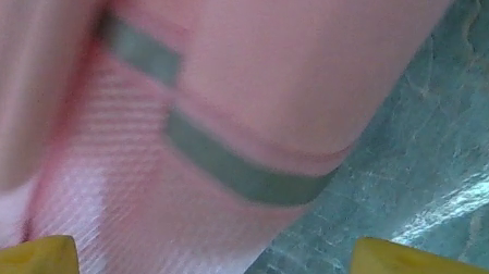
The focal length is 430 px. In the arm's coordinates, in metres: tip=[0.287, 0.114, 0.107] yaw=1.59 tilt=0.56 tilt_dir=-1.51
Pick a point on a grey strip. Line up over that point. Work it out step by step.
Grey strip: at (251, 181)
Where the gripper would land: (229, 238)
Offset right in the picture ~ 0.004 m
Offset up in the picture ~ 0.018 m
Picture right, in the arm's axes = (cos(yaw), sin(yaw)) = (cos(1.59), sin(1.59)) = (-0.019, 1.000)
Picture up, in the arm's axes = (-sin(yaw), cos(yaw)) = (-1.000, -0.019)
Move = offset right * picture right + offset up * picture up = 0.004 * (-0.019, 1.000) + 0.018 * (-1.000, -0.019) = (-0.018, 0.004) m
Goal = tip + move = (0.287, 0.114) + (-0.018, 0.004) = (0.269, 0.118) m
Distance to move = sqrt((-0.018)**2 + 0.004**2) = 0.018 m
Lined up to begin with (within 0.02 m)? 0.018 < 0.02, so yes
